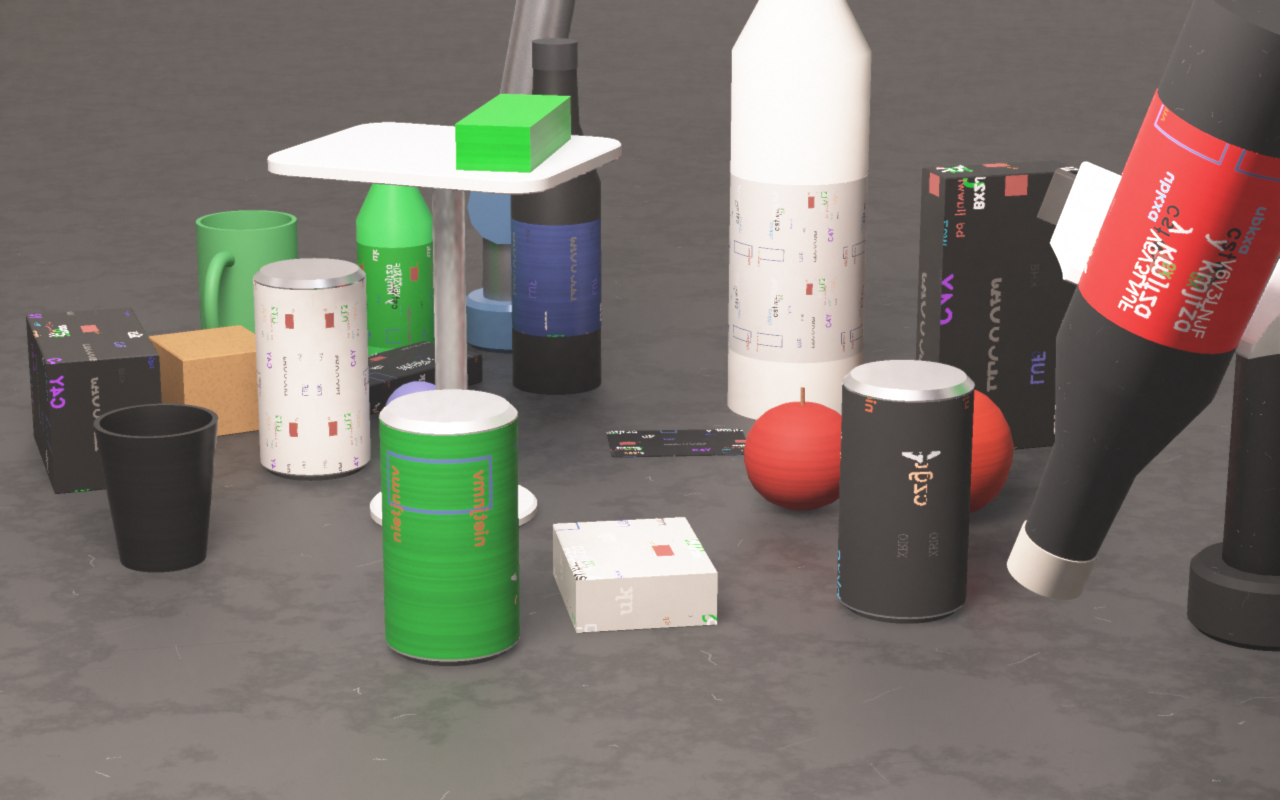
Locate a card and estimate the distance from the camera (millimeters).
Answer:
(676, 443), 1561 millimeters

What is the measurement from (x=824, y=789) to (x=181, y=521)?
16.60 inches

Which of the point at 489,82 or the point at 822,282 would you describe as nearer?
the point at 822,282

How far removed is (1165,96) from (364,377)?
0.734 metres

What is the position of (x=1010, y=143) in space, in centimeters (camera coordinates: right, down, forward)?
(38.3, -26.5, 259.5)

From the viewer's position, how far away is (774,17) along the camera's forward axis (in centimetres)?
155.5

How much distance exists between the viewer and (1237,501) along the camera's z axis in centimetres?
123.3

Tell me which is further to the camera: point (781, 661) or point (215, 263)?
point (215, 263)

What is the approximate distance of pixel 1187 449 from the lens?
5.101 feet

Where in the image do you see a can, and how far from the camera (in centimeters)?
(905,490), 124.1 centimeters

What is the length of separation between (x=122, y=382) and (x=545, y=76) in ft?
1.166

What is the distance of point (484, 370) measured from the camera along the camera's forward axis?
1.729 meters

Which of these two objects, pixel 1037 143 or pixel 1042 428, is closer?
pixel 1042 428

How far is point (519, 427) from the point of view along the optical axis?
1.597 meters

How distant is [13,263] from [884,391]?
3.388 ft

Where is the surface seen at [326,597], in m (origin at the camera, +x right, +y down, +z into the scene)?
(-0.162, 0.102, 1.298)

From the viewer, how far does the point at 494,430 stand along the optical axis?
46.50 inches

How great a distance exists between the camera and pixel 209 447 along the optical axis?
1.328 meters

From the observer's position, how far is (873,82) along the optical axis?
9.816ft
